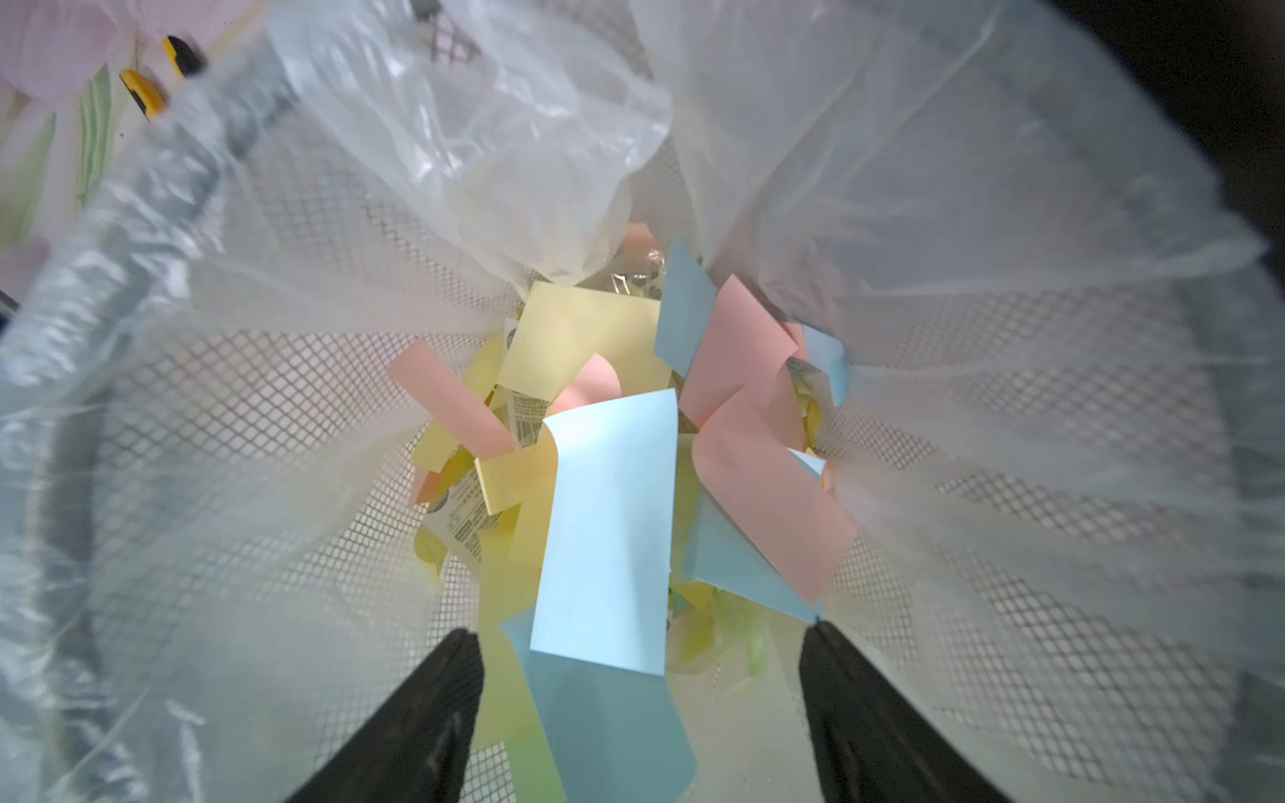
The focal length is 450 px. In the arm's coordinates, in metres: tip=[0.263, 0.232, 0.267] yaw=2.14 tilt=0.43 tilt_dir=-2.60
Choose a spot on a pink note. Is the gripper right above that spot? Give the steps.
Pink note: at (756, 480)
Where the gripper would land: (637, 573)
Error right in the picture ≈ 0.050 m
Error up in the picture ≈ 0.013 m
Picture right, in the arm's axes = (cos(yaw), sin(yaw)) = (cos(2.14), sin(2.14)) = (-0.539, 0.842)
Picture up, in the arm's axes = (-sin(yaw), cos(yaw)) = (-0.842, -0.539)
Move = error right * picture right + error up * picture up = 0.050 * (-0.539, 0.842) + 0.013 * (-0.842, -0.539) = (-0.038, 0.035) m
New position = tip + move = (0.263, 0.232) + (-0.038, 0.035) = (0.225, 0.267) m
Length of the move = sqrt((-0.038)^2 + 0.035^2) = 0.052 m
Lined up (within 0.02 m)? 0.052 >= 0.02, so no
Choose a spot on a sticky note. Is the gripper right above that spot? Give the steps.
Sticky note: at (604, 581)
Where the gripper would land: (637, 573)
Error right in the picture ≈ -0.010 m
Error up in the picture ≈ -0.005 m
Picture right, in the arm's axes = (cos(yaw), sin(yaw)) = (cos(2.14), sin(2.14)) = (-0.539, 0.842)
Picture up, in the arm's axes = (-sin(yaw), cos(yaw)) = (-0.842, -0.539)
Move = error right * picture right + error up * picture up = -0.010 * (-0.539, 0.842) + (-0.005) * (-0.842, -0.539) = (0.010, -0.006) m
New position = tip + move = (0.263, 0.232) + (0.010, -0.006) = (0.273, 0.226) m
Length of the move = sqrt(0.010^2 + (-0.006)^2) = 0.012 m
Lined up (within 0.02 m)? 0.012 < 0.02, so yes
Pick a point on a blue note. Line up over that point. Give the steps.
Blue note: at (689, 288)
Where the gripper would land: (637, 573)
Error right in the picture ≈ 0.022 m
Error up in the picture ≈ 0.089 m
Picture right, in the arm's axes = (cos(yaw), sin(yaw)) = (cos(2.14), sin(2.14)) = (-0.539, 0.842)
Picture up, in the arm's axes = (-sin(yaw), cos(yaw)) = (-0.842, -0.539)
Move = error right * picture right + error up * picture up = 0.022 * (-0.539, 0.842) + 0.089 * (-0.842, -0.539) = (-0.087, -0.029) m
New position = tip + move = (0.263, 0.232) + (-0.087, -0.029) = (0.176, 0.203) m
Length of the move = sqrt((-0.087)^2 + (-0.029)^2) = 0.092 m
Lined up before moving (within 0.02 m)? 0.092 >= 0.02, so no
